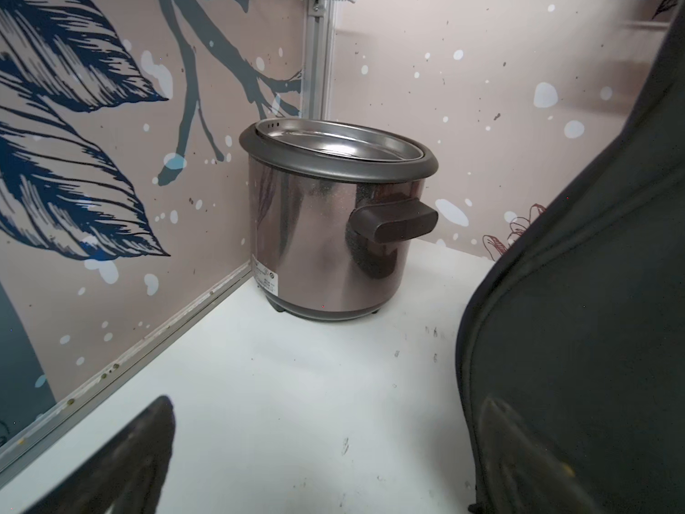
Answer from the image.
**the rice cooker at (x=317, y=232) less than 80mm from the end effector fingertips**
no

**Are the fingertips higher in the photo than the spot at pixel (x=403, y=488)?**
yes

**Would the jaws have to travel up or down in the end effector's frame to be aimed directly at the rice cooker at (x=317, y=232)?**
down

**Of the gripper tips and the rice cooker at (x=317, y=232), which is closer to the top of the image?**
the rice cooker at (x=317, y=232)

